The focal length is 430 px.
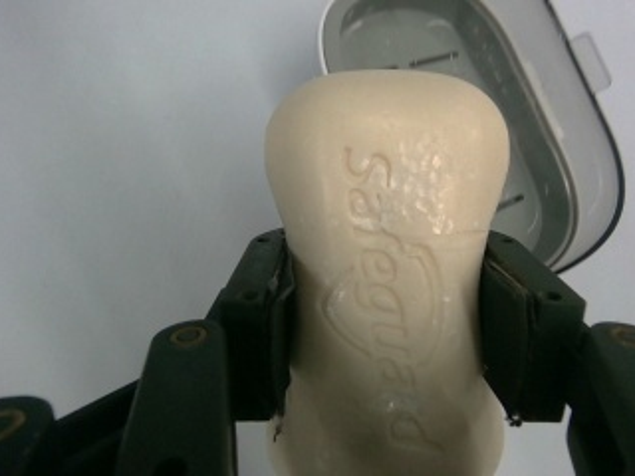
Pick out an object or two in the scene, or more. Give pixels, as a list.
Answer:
- clear plastic soap dish (560, 157)

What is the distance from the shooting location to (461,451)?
7.0cm

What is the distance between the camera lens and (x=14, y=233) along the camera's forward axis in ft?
0.619

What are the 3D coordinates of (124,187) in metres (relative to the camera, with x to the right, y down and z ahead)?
(-0.083, -0.022, 0.192)

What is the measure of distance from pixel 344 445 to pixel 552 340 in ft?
0.124

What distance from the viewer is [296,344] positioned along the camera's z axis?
78 millimetres

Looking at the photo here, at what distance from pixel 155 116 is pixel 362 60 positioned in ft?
0.311

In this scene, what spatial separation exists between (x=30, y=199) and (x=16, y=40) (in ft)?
0.232

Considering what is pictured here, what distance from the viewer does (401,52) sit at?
0.617ft

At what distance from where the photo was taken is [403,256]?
6.8cm

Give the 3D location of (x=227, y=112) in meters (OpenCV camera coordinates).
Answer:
(-0.040, -0.057, 0.197)

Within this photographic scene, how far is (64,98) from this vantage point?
195 millimetres

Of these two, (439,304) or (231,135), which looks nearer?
(439,304)

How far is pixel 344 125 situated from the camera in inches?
2.67

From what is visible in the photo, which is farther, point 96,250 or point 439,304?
point 96,250

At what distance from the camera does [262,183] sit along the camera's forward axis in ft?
0.637

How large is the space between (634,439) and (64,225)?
0.205m
